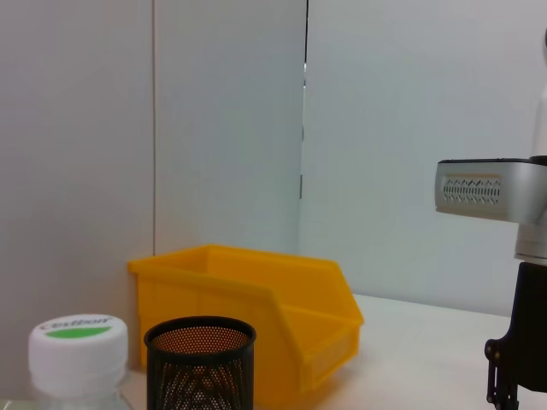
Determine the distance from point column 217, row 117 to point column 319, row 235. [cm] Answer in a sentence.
Measured point to point, point column 217, row 117 and point column 319, row 235 are 34.3 centimeters apart.
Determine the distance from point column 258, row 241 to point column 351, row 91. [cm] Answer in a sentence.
Measured point to point, point column 258, row 241 and point column 351, row 91 are 29.8 centimeters apart.
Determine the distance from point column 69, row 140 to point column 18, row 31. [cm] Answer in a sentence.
Measured point to point, point column 69, row 140 and point column 18, row 31 are 9.9 centimeters apart.
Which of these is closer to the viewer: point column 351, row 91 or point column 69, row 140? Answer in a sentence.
Between point column 351, row 91 and point column 69, row 140, the one more in the foreground is point column 69, row 140.
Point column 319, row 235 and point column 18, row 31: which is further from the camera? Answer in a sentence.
Depth comparison of point column 319, row 235 and point column 18, row 31: the farther is point column 319, row 235.
